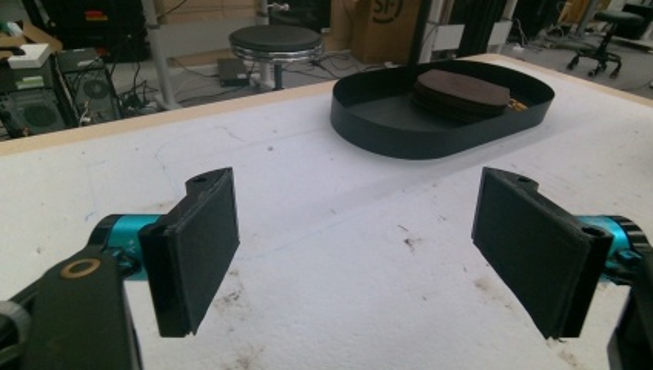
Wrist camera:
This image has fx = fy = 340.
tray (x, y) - column 385, row 131
